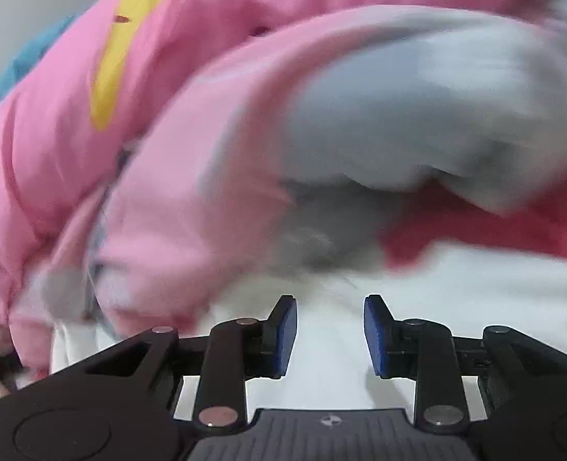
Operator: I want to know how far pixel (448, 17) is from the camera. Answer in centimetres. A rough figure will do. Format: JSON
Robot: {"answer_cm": 12}
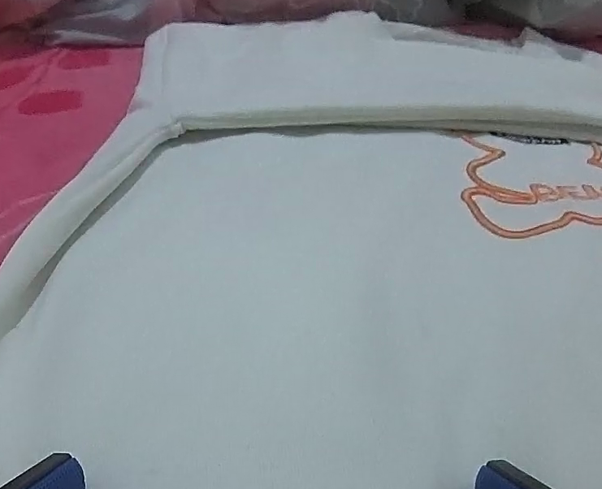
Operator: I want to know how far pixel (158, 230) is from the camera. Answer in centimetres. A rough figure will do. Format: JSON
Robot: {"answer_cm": 23}
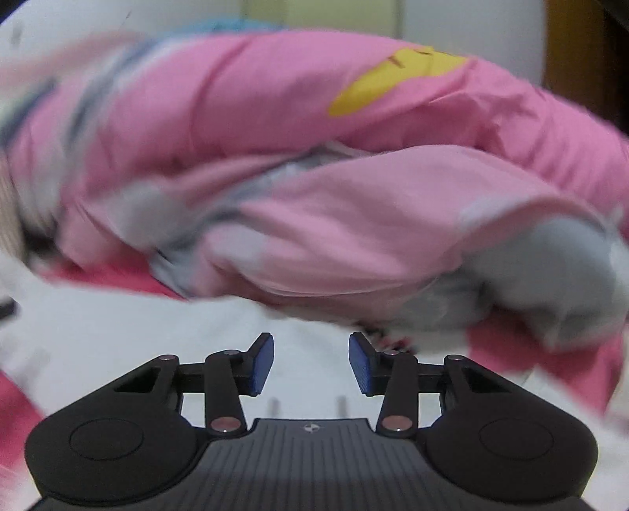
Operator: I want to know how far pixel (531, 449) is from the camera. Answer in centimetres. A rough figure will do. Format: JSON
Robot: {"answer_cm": 4}
